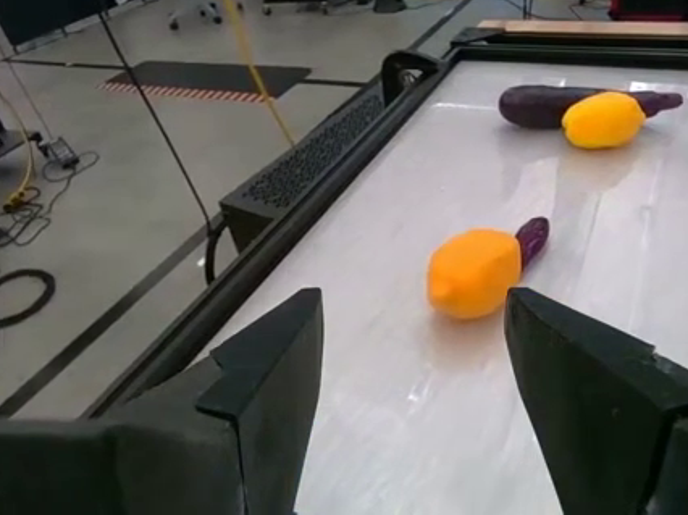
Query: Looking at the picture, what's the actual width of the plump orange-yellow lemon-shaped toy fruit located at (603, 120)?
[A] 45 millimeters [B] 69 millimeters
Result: [B]
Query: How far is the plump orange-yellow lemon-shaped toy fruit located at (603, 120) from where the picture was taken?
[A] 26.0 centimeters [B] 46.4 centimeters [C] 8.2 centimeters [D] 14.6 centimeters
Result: [B]
